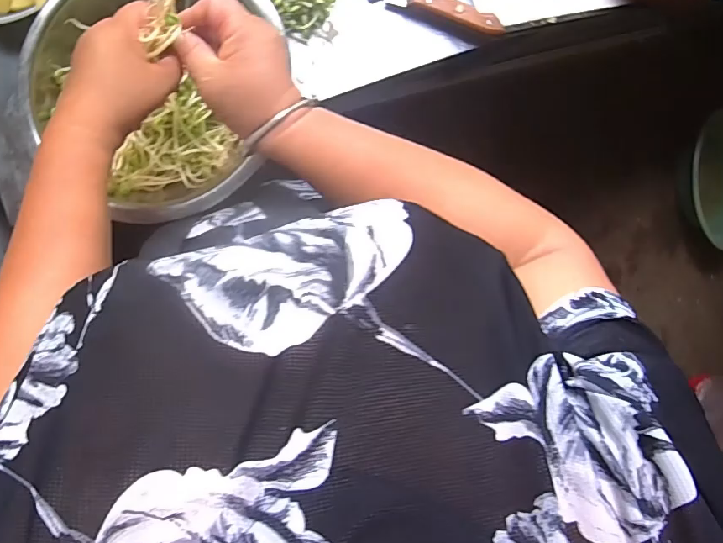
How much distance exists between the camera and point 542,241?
322 mm

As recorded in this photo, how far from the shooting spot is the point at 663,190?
1454mm

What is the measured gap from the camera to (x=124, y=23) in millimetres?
288

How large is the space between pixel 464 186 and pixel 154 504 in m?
0.268

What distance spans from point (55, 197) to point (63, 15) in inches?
9.37

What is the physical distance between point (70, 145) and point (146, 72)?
0.240 feet

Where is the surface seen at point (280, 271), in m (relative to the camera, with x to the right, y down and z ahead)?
(-0.040, 0.000, 0.256)

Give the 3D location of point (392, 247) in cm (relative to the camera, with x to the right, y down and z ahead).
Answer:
(1.5, -1.2, 25.9)

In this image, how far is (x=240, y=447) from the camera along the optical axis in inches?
7.35

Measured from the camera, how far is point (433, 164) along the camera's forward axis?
349 millimetres

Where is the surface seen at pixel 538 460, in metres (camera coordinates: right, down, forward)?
(0.068, 0.071, 0.177)

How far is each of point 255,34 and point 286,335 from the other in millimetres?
206

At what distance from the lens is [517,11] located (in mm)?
540

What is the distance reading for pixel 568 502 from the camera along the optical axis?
0.558ft

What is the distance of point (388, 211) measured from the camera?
283mm

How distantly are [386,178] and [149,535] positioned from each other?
25.4 centimetres

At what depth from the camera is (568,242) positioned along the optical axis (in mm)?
326
